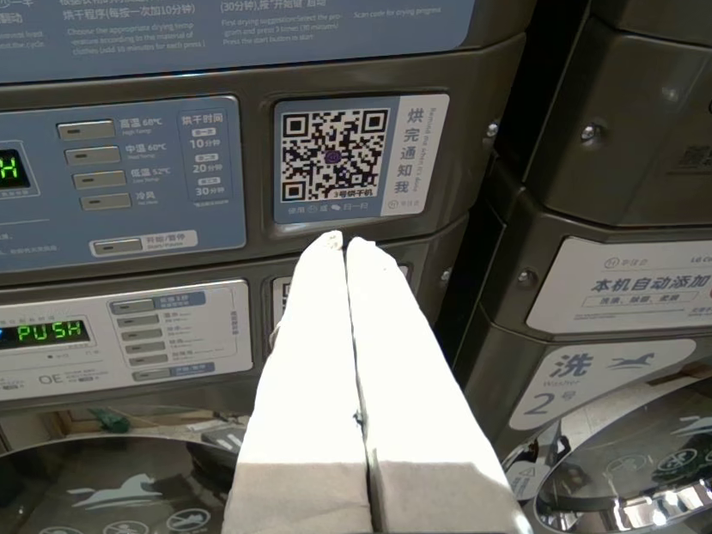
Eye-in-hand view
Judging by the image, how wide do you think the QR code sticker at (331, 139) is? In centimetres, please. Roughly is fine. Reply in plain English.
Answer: Somewhere near 6 centimetres.
